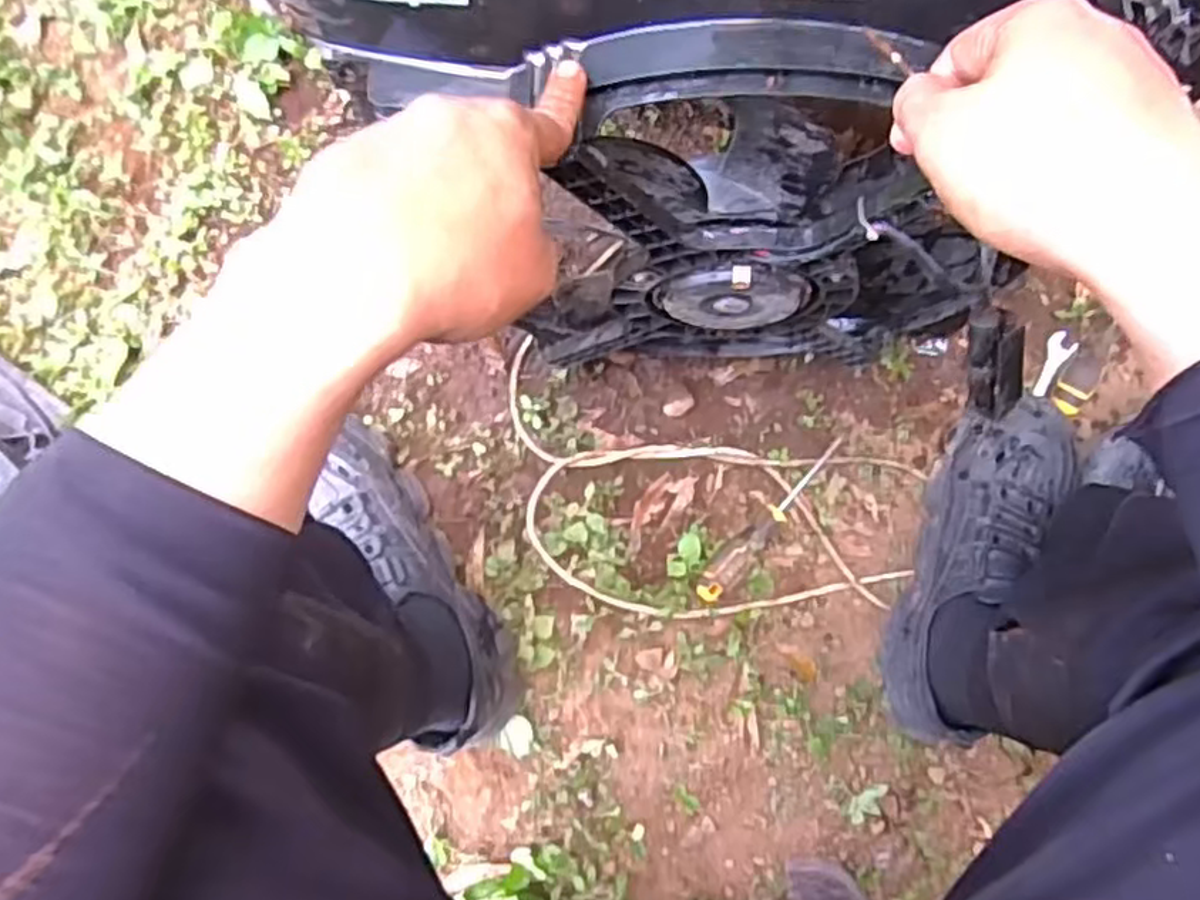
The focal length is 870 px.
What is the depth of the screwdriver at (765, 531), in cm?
76.0
